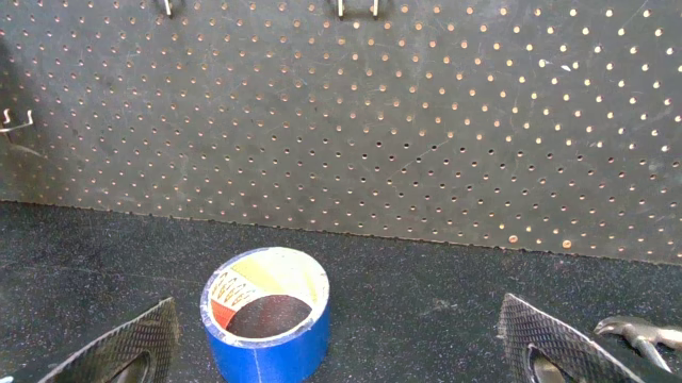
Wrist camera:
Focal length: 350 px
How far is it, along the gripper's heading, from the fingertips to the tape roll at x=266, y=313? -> 13.1 centimetres.
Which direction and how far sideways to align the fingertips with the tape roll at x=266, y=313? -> Left: 6.2 centimetres.
